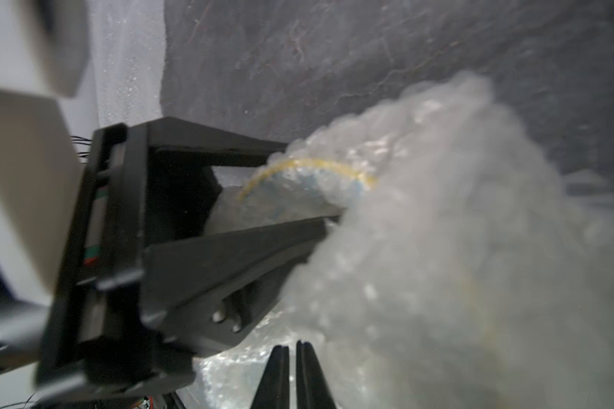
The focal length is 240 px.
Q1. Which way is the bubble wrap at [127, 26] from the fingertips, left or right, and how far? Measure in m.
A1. left by 0.214

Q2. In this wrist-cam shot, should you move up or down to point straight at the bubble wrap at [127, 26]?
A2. up

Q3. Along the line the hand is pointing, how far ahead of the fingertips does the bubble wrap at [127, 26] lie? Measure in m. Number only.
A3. 0.316

